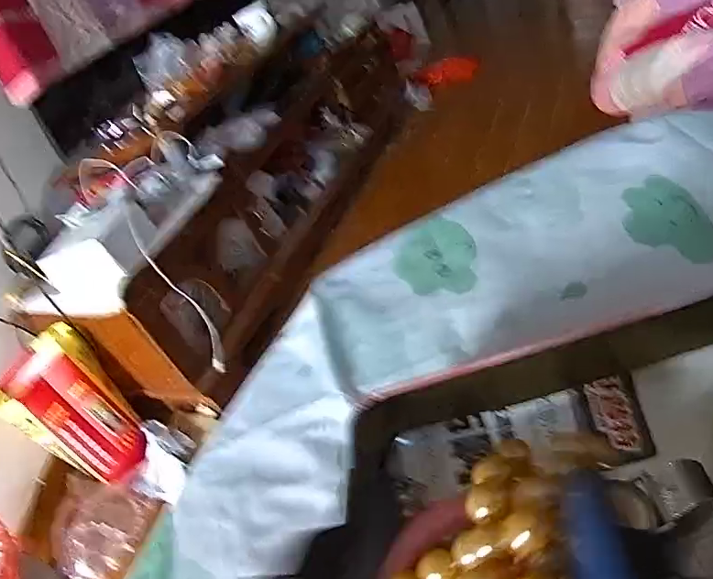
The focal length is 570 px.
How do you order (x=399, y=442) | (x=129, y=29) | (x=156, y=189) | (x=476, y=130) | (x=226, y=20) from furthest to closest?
1. (x=476, y=130)
2. (x=226, y=20)
3. (x=129, y=29)
4. (x=156, y=189)
5. (x=399, y=442)

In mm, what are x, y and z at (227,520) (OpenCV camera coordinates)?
(-58, 95, 222)

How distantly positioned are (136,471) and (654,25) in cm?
132.4

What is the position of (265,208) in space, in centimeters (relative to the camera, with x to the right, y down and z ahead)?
(-23.4, -20.4, 140.6)

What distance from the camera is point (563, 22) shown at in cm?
248.4

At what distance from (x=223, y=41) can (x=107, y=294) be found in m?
0.729

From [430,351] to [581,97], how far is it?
179.5cm

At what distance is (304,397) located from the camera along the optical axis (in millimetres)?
255

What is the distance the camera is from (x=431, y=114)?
201.3 centimetres

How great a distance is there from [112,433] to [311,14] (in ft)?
4.034

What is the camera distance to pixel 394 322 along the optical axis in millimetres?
268

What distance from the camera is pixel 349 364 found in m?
0.259

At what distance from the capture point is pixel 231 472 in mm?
241

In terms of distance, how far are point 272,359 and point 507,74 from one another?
212.3 centimetres

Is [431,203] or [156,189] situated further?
[431,203]

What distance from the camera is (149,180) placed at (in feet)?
3.896

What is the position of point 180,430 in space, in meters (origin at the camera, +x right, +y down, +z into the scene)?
(-0.404, 0.301, 1.194)

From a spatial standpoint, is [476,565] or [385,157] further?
[385,157]

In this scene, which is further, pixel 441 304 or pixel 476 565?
pixel 441 304

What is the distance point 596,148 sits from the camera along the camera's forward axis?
1.018ft

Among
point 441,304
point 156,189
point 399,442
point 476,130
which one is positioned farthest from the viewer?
point 476,130

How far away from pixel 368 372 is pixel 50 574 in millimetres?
1141

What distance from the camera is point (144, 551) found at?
0.760 ft
